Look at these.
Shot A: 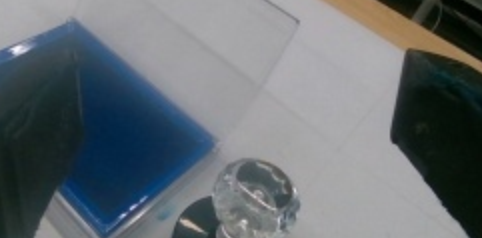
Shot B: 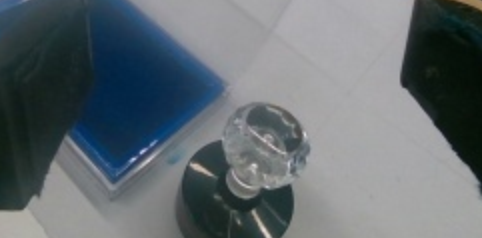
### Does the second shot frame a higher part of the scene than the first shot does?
no

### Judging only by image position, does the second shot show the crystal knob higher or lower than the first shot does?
higher

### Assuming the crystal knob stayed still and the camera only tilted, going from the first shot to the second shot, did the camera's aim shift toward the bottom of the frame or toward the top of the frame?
toward the bottom of the frame

